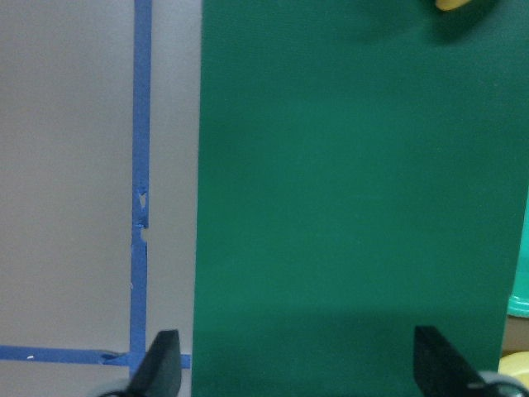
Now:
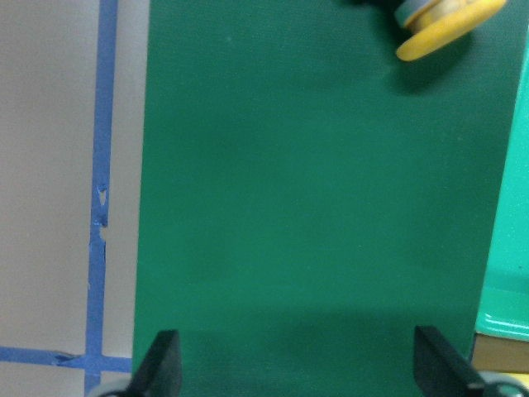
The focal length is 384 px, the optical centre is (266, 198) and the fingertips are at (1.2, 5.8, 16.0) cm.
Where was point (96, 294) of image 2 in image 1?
[139, 294]
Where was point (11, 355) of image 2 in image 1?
[58, 355]
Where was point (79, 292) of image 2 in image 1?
[123, 292]
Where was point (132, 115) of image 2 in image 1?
[169, 115]
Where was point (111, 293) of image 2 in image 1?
[154, 292]
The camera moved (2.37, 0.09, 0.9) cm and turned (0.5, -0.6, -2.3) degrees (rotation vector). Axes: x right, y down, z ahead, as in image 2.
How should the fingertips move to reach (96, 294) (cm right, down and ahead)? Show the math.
In image 1: (139, 294)
Lens distortion: small
With the camera's turn undone = (139, 294) rotated by (-0.5, 0.6, 2.3) degrees = (139, 292)
Parallax in x = 139 - 96 = 43 px
Pixels from centre = 139 - 266 = -127 px
Depth = (focal length * move right - pixels from centre * move ahead) / parallax = (384 * 2.37 - (-127) * 0.9) / 43 = (910.08 - (-114.3)) / 43 = 1024.38 / 43 = 23.8 cm
Right of the camera = (x - centre x) * depth / focal length = (96 - 266) * 23.8 / 384 = -10.5 cm
Down from the camera = (y - centre y) * depth / focal length = (294 - 198) * 23.8 / 384 = 6.0 cm
Offset = (right, down, depth) - fingertips = (-10.5, 6.0, 23.8) - (1.2, 5.8, 16.0) = (-11.7, 0.2, 7.8) cm
Between the fingers? no
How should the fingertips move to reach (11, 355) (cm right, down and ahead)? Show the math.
In image 1: (58, 355)
Lens distortion: small
With the camera's turn undone = (58, 355) rotated by (-0.5, 0.6, 2.3) degrees = (56, 350)
Parallax in x = 56 - 11 = 45 px
Pixels from centre = 56 - 266 = -210 px
Depth = (focal length * move right - pixels from centre * move ahead) / parallax = (384 * 2.37 - (-210) * 0.9) / 45 = (910.08 - (-189)) / 45 = 1099.08 / 45 = 24.4 cm
Right of the camera = (x - centre x) * depth / focal length = (11 - 266) * 24.4 / 384 = -16.2 cm
Down from the camera = (y - centre y) * depth / focal length = (355 - 198) * 24.4 / 384 = 10.0 cm
Offset = (right, down, depth) - fingertips = (-16.2, 10.0, 24.4) - (1.2, 5.8, 16.0) = (-17.4, 4.2, 8.4) cm
Between the fingers? no
